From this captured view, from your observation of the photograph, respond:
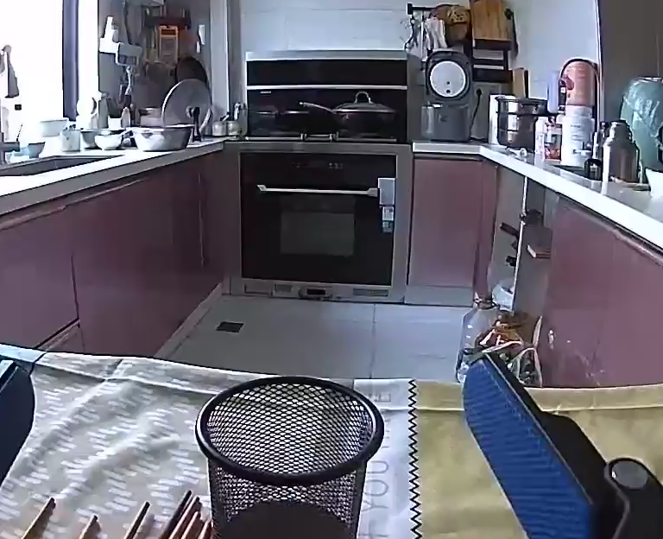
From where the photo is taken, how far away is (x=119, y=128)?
2150 mm

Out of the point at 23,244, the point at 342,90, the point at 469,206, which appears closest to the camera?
the point at 23,244

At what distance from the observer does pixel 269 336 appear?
2274 mm

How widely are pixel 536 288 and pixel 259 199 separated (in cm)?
139.2

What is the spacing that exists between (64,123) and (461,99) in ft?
6.459

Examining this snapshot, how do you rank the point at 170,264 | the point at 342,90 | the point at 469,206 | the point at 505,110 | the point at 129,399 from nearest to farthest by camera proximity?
1. the point at 129,399
2. the point at 170,264
3. the point at 505,110
4. the point at 469,206
5. the point at 342,90

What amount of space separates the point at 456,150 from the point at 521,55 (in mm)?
814

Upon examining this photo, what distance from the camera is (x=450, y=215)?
2504mm

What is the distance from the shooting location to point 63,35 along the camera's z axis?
2134 millimetres

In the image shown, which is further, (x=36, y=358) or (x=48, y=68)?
(x=48, y=68)

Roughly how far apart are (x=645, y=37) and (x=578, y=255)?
40.31 inches

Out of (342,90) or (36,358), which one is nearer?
(36,358)

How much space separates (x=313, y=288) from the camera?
268.8 cm

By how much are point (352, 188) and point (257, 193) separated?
463mm

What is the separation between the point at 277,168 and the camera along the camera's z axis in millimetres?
2511

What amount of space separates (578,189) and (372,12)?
205.7 centimetres

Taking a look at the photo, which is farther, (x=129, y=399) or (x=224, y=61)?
(x=224, y=61)

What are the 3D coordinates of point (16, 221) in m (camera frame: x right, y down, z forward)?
(-0.665, -0.092, 0.983)

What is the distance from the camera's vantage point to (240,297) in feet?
8.809

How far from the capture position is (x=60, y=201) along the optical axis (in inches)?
45.50

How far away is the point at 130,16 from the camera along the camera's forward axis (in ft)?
7.856

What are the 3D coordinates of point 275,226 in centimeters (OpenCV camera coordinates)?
(-27.4, -21.0, 260.1)

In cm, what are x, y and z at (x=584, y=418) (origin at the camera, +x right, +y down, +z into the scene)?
(21.6, 12.7, 40.1)
